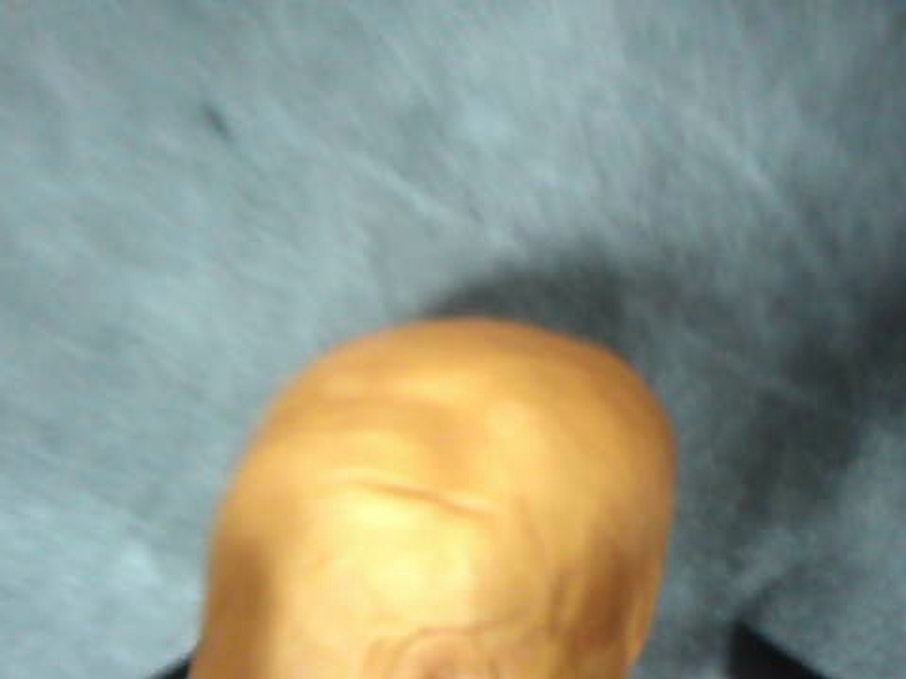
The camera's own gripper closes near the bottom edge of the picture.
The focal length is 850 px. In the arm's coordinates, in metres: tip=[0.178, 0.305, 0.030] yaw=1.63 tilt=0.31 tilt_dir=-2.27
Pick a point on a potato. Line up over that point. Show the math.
Potato: at (434, 626)
Where the gripper would land: (491, 656)
Error right in the image ≈ 0.004 m
Error up in the image ≈ 0.022 m
Image right, in the arm's axes = (cos(yaw), sin(yaw)) = (cos(1.63), sin(1.63)) = (-0.059, 0.998)
Image up, in the arm's axes = (-sin(yaw), cos(yaw)) = (-0.998, -0.059)
Move = error right · image right + error up · image up = 0.004 · (-0.059, 0.998) + 0.022 · (-0.998, -0.059) = (-0.022, 0.003) m
Goal = tip + move = (0.178, 0.305) + (-0.022, 0.003) = (0.156, 0.308) m
Length of the move = √((-0.022)² + 0.003²) = 0.022 m
Lined up to begin with (within 0.02 m)? 0.022 ≥ 0.02, so no
